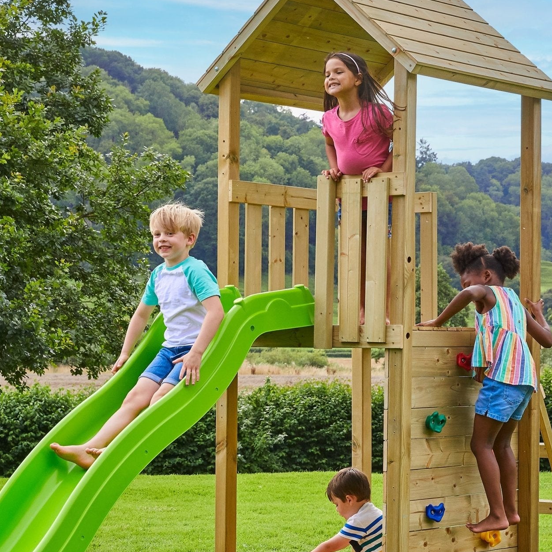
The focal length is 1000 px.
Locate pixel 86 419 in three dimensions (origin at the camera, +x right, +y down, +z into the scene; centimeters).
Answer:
(-113, 85, 589)

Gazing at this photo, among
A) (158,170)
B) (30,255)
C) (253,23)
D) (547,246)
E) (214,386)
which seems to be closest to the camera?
(214,386)

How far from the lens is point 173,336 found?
19.1 ft

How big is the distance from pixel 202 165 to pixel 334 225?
88.2 feet

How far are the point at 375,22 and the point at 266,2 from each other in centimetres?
97

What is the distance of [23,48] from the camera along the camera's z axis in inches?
725

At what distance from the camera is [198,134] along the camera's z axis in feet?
122

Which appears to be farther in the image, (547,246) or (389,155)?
(547,246)

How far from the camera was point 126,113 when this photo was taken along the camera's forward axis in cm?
3882

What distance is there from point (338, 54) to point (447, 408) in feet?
7.50

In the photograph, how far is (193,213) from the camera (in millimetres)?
5921

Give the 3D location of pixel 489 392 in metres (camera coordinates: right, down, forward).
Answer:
(1.32, 0.72, 6.27)

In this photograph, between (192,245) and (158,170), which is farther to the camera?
(158,170)

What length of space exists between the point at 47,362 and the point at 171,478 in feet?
8.33

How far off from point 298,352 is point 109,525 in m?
32.4

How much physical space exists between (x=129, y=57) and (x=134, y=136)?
1339cm

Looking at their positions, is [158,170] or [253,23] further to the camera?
[158,170]

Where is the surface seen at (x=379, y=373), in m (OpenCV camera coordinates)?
(3.71, 3.52, 36.12)

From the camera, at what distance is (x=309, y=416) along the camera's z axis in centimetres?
1803

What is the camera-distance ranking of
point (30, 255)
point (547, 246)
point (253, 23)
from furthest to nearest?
1. point (547, 246)
2. point (30, 255)
3. point (253, 23)

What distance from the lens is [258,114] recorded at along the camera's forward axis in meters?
39.9

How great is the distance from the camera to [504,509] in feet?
20.8

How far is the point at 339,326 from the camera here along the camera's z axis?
623 centimetres
